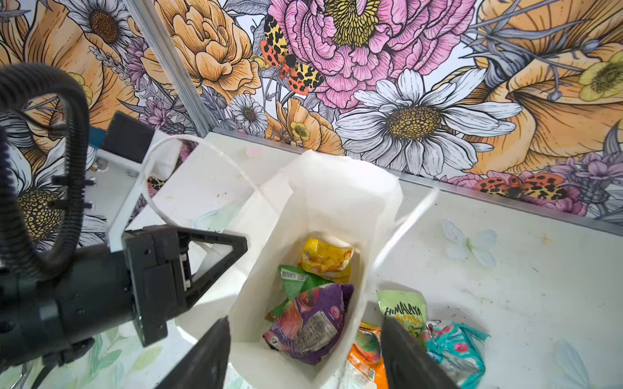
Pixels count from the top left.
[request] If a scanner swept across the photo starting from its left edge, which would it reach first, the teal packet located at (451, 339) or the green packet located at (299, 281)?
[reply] The green packet
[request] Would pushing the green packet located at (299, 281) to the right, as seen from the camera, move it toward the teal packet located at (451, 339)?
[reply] Yes
